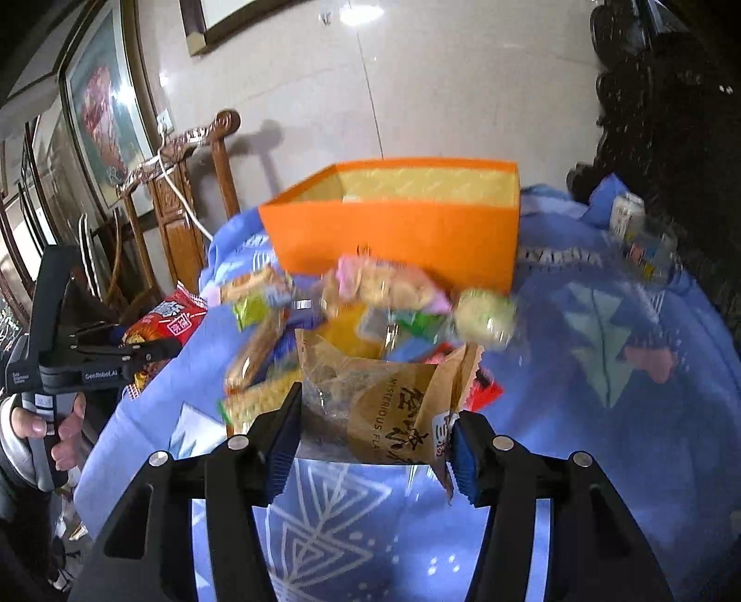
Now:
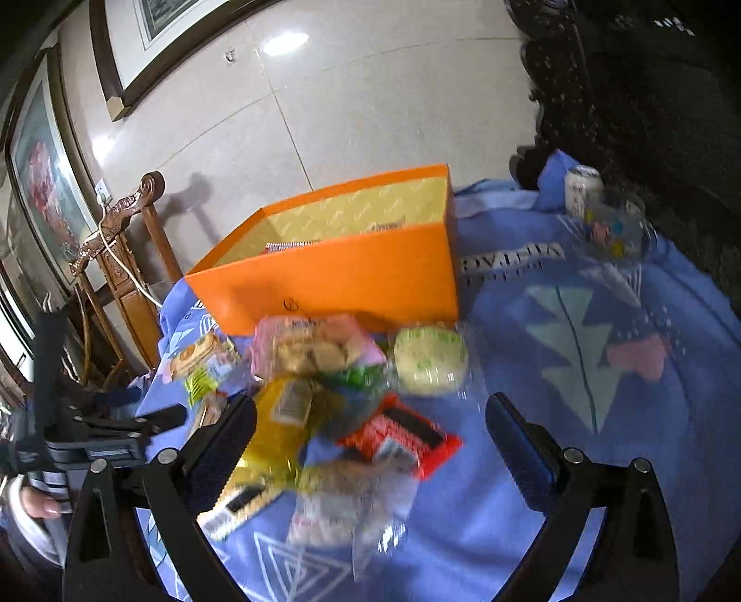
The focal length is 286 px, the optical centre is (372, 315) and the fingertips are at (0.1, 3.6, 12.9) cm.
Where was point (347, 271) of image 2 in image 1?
[419, 231]
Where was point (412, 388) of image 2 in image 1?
[469, 337]
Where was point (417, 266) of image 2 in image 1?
[483, 240]
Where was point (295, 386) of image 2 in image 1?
[376, 312]
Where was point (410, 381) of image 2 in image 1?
[469, 330]
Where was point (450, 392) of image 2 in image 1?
[500, 347]
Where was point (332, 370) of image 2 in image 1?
[403, 308]
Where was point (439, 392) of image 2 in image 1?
[490, 345]
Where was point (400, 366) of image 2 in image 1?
[462, 317]
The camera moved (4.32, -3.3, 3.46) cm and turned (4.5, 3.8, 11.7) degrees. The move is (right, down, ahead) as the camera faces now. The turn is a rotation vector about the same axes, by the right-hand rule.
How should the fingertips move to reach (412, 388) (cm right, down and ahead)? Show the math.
Match in image 1: (469, 337)
Lens distortion: small
Without the rotation = (469, 337) rotated by (-4.5, -3.8, -11.7) degrees = (454, 341)
Parallax in y = 341 − 388 = -47 px
Pixels from centre = 341 − 315 = 26 px
Depth = (focal length × move down − pixels from centre × move ahead) / parallax = (286 × (-3.3) − 26 × 3.46) / (-47) = (-943.8 − 89.96) / (-47) = -1033.76 / (-47) = 22.0 cm
Right of the camera ≈ 3.2 cm
Down from the camera ≈ 5.8 cm
Offset = (right, down, depth) − fingertips = (3.2, 5.8, 22.0) − (0.1, 3.6, 12.9) = (3.1, 2.2, 9.1) cm
Would closing now pinch that exact spot? no
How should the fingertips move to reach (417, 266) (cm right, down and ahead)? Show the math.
Match in image 1: (483, 240)
Lens distortion: too large to triangulate
Estimated depth ≈ 23.0 cm
Right of the camera = (x − centre x) × depth / focal length = (417 − 372) × 23.0 / 286 = 3.6 cm
Down from the camera = (y − centre y) × depth / focal length = (266 − 315) × 23.0 / 286 = -3.9 cm
Offset = (right, down, depth) − fingertips = (3.6, -3.9, 23.0) − (0.1, 3.6, 12.9) = (3.5, -7.5, 10.1) cm
Would closing now pinch that exact spot? no
